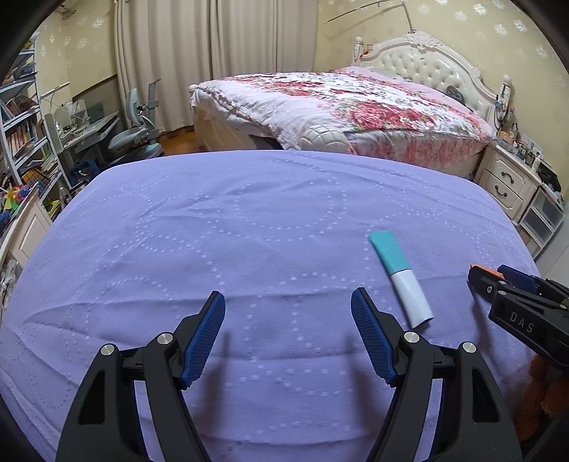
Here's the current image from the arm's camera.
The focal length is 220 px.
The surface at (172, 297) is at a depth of 142 millimetres.
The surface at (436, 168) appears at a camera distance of 735 millimetres.
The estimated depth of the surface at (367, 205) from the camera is 215 millimetres.
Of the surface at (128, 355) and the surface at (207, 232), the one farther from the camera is the surface at (207, 232).
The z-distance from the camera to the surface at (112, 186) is 265 millimetres.
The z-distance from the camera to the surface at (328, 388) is 103 millimetres.
